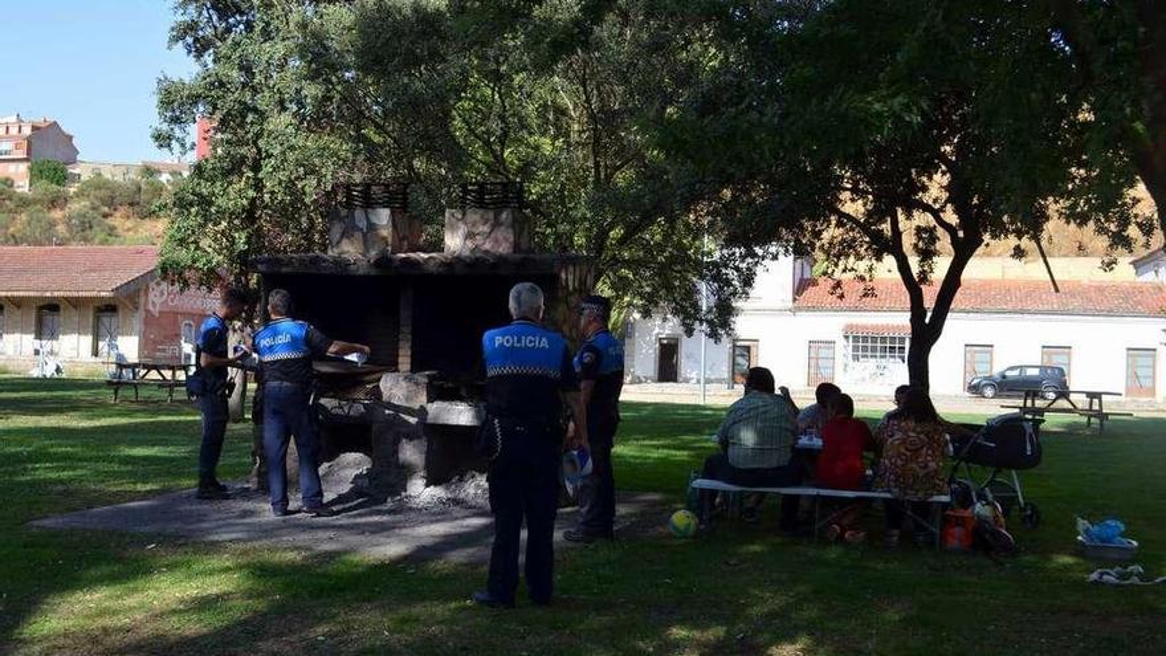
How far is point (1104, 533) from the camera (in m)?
8.57
